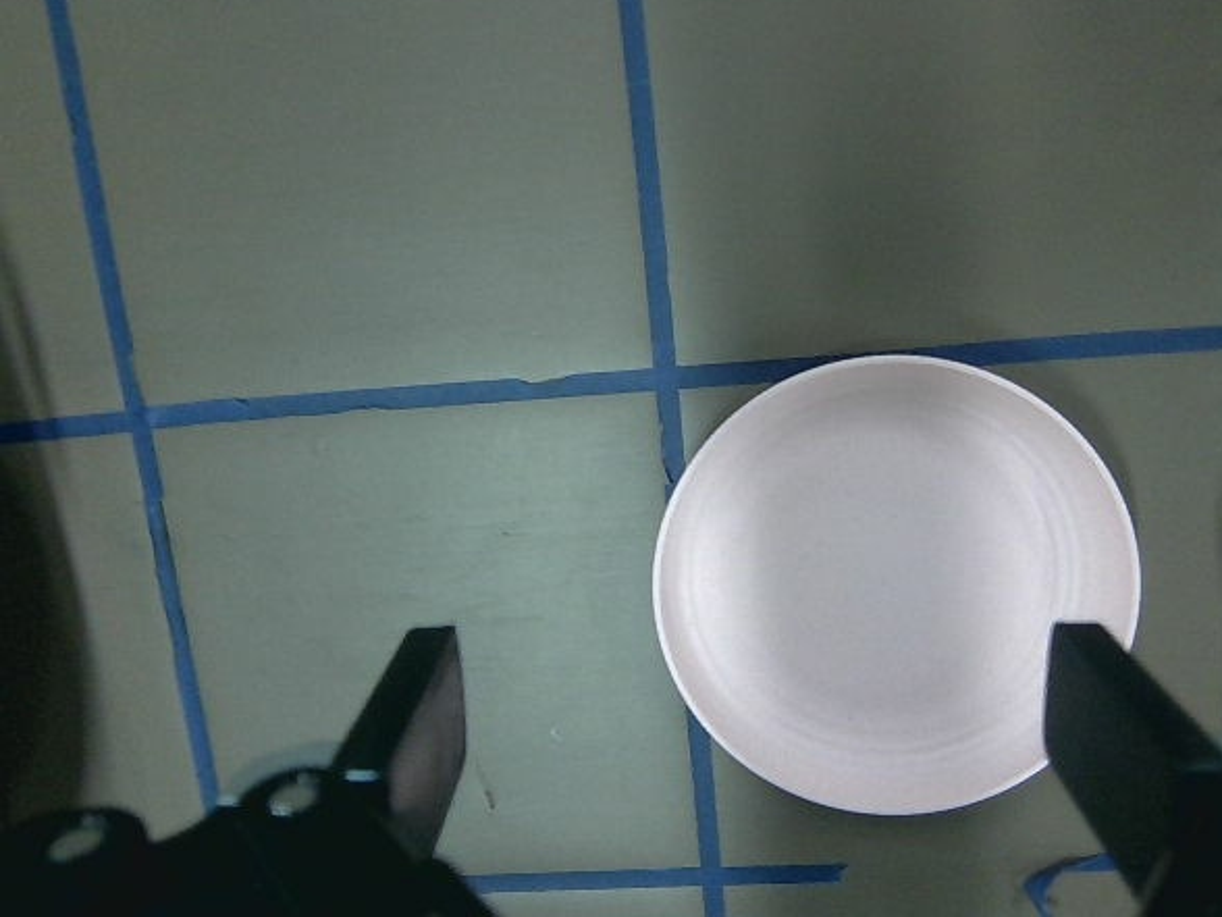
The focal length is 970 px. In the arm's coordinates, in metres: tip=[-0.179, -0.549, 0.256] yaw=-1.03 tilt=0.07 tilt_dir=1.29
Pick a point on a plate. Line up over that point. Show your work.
Plate: pixel (880, 537)
Spot straight below the gripper: (751, 419)
Gap right in the image ≈ 0.055 m
Gap up in the image ≈ -0.055 m
Image right, in the arm's axes = (cos(yaw), sin(yaw)) = (cos(-1.03), sin(-1.03)) = (0.515, -0.857)
Image up, in the arm's axes = (-sin(yaw), cos(yaw)) = (0.857, 0.515)
Move = gap right × image right + gap up × image up = 0.055 × (0.515, -0.857) + (-0.055) × (0.857, 0.515) = (-0.019, -0.075) m
Goal = tip + move = (-0.179, -0.549) + (-0.019, -0.075) = (-0.198, -0.624) m
Distance to move = √((-0.019)² + (-0.075)²) = 0.077 m
Lined up already (within 0.02 m)? 0.077 ≥ 0.02, so no
